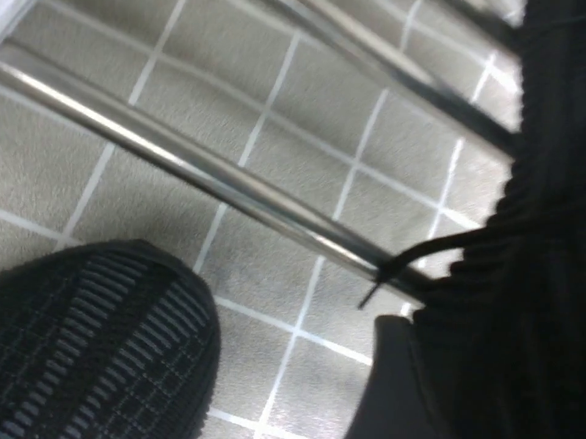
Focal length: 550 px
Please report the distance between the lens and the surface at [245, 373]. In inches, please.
about 3.8 in
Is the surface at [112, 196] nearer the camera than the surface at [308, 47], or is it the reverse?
the surface at [112, 196]
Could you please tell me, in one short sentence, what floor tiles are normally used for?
Floor tiles are normally used to cover a floor with a hard-wearing surface that is easy to clean.
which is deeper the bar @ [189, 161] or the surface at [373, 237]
the surface at [373, 237]
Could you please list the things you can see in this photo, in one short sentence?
I can see shiny rods, a grey tiled surface with pale lines, a dark rounded object with a mesh texture and pale dashes, and a dark ridged object with a thin dark strand.
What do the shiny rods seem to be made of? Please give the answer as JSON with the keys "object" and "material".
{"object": "shiny rods", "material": "metal"}
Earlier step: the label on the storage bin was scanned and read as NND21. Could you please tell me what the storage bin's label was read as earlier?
It was read as NND21.
